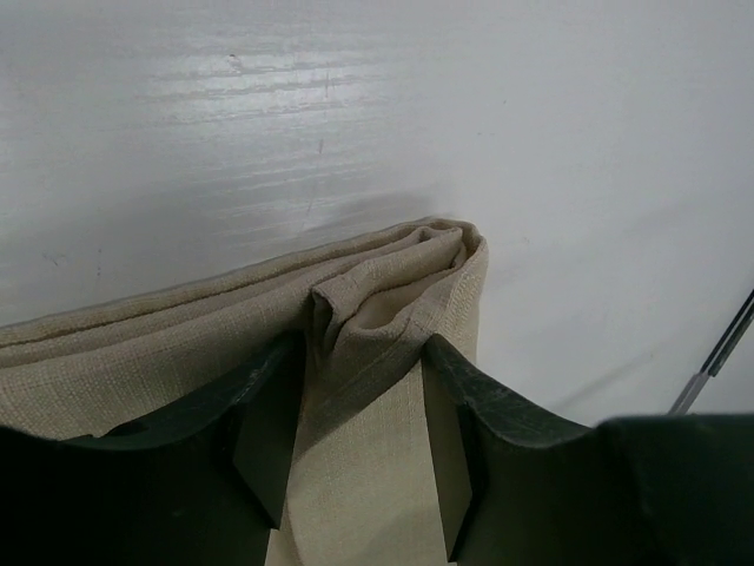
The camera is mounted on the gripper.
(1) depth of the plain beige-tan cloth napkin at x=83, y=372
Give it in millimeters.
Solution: 111 millimetres
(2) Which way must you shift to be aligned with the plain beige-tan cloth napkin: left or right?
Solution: left
